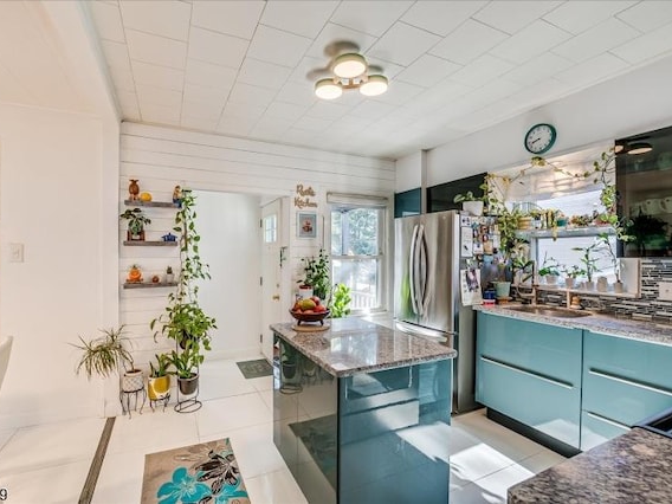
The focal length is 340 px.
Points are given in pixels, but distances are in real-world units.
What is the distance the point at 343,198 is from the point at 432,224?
134cm

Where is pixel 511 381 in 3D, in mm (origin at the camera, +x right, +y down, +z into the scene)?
(1422, 1053, 2853)

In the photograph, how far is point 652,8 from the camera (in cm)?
188

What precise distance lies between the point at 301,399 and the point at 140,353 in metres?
2.09

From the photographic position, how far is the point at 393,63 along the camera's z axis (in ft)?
7.65

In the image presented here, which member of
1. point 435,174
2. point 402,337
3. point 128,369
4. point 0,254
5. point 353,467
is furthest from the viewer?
point 435,174

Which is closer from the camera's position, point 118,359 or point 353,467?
point 353,467

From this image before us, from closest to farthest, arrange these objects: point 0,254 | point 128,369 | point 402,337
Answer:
1. point 402,337
2. point 0,254
3. point 128,369

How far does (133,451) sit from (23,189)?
2.30m

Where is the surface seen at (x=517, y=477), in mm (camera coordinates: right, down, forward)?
(1180, 1469, 2290)

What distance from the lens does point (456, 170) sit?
3.98 m

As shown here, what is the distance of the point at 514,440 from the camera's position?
108 inches

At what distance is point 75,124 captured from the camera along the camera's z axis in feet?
9.59

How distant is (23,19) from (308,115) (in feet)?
6.55

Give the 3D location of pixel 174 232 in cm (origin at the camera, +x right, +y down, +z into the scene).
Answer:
(-164, -20, 343)

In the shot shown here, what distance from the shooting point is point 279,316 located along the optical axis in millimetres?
4137

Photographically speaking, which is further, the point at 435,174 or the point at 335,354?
the point at 435,174

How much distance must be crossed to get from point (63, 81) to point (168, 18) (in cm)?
122

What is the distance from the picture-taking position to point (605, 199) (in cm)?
263

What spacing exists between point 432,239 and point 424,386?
1.77 m

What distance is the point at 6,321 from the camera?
8.94 ft

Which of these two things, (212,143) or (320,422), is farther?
(212,143)

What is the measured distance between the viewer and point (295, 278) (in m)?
4.03
